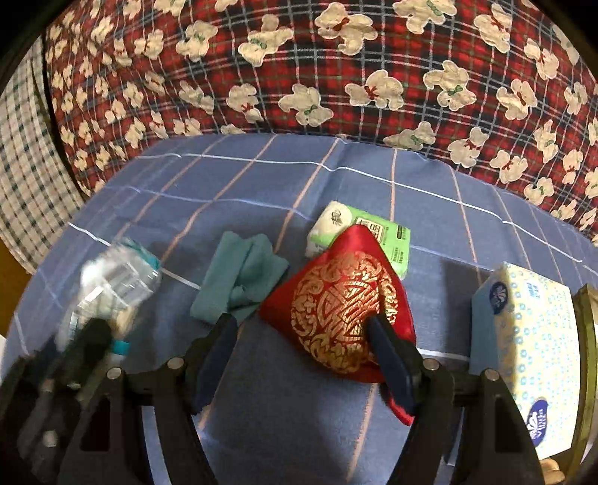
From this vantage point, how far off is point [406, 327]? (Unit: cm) Close to 10.9 centimetres.
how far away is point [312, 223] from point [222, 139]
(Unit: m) Roughly 0.250 metres in a straight line.
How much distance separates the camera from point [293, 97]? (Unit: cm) 25.9 centimetres from the camera.
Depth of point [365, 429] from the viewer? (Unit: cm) It's about 9.7 centimetres away.
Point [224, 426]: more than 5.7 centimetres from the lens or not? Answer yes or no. yes
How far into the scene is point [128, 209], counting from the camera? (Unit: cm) About 22.3 centimetres from the camera.
